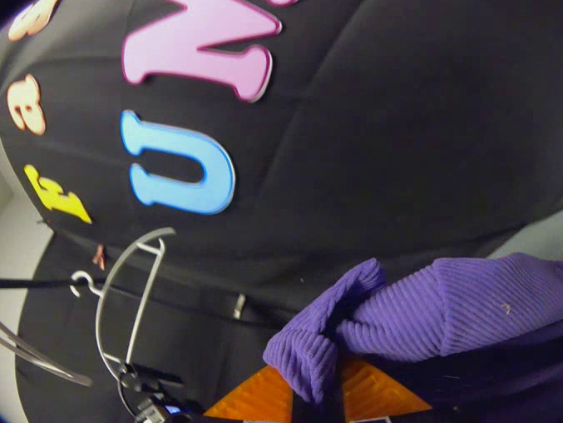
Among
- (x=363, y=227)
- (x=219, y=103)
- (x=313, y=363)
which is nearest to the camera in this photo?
(x=313, y=363)

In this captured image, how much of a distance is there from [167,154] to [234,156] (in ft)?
0.484

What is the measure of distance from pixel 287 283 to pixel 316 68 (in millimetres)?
801

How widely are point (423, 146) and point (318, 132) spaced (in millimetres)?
203

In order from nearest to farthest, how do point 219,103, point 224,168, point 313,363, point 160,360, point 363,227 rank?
point 313,363 → point 219,103 → point 224,168 → point 363,227 → point 160,360

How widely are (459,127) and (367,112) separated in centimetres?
18.2

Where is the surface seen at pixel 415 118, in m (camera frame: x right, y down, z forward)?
(0.229, -0.190, 0.400)

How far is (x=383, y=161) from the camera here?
19.35 inches

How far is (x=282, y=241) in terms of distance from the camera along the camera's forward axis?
751mm

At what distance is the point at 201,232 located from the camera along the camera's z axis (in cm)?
75.0

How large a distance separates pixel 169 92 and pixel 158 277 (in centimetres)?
84.1

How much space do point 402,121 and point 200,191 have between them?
46.2 centimetres

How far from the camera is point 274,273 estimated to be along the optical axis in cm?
90.3

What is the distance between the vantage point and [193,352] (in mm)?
920

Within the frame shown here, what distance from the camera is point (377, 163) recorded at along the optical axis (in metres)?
0.499

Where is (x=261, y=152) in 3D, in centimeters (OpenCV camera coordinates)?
(-4.0, -13.0, 51.0)

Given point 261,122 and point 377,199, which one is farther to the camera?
point 377,199

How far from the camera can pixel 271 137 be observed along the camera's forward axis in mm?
478

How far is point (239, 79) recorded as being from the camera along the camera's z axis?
37.8 centimetres

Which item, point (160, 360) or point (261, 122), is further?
point (160, 360)

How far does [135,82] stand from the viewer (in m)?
0.386

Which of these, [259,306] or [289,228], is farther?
[259,306]

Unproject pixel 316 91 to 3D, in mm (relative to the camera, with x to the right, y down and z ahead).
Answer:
(51, -221, 388)
